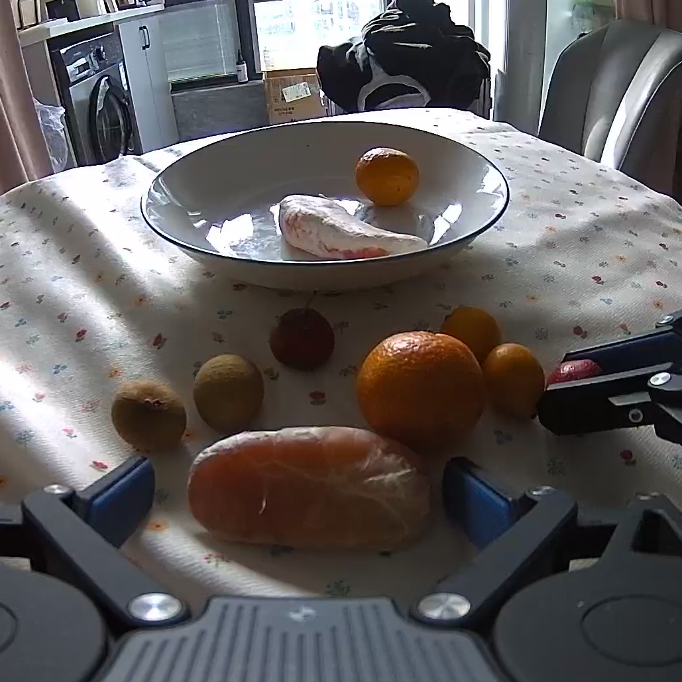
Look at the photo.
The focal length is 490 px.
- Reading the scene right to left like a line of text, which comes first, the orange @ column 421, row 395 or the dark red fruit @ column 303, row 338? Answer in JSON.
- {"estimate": "the orange"}
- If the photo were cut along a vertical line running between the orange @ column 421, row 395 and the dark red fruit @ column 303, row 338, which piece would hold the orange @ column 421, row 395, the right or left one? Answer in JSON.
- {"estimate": "right"}
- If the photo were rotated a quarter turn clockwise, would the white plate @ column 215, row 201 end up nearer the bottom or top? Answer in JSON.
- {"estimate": "top"}
